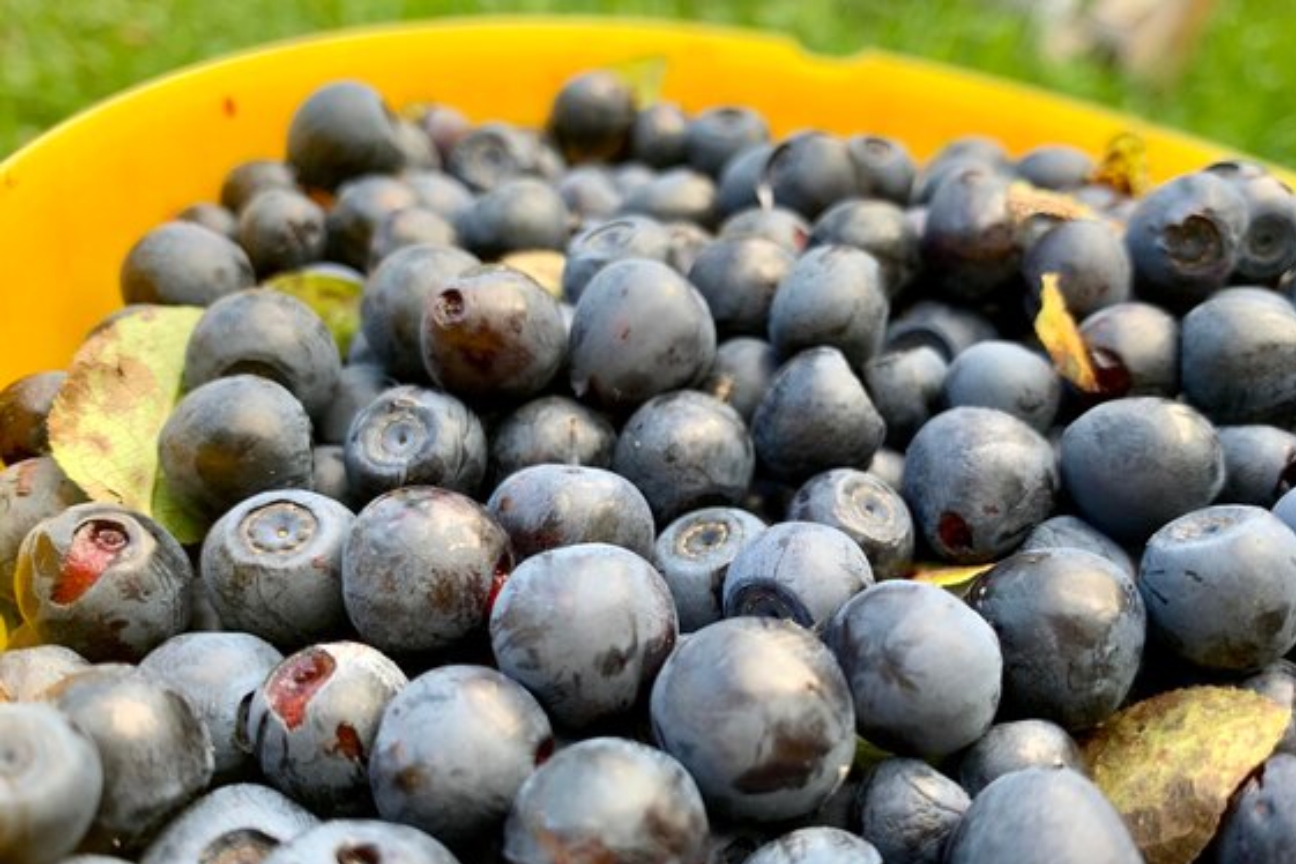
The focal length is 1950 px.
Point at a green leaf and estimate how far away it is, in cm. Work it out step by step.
Pixel: (125, 410)
Edges: (116, 502), (135, 306)
Apparent size = sqrt((135 - 116)^2 + (502 - 306)^2) = 197 px
True size ≈ 1.1 cm
Distance from the camera = focal length * true size / apparent size = 1950 * 1.1 / 197 = 10.9 cm
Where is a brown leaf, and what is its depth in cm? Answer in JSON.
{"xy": [1181, 765], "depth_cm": 9.2}
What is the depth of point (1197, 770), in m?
0.091
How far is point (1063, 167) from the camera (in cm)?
14.1
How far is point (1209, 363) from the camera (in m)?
0.110
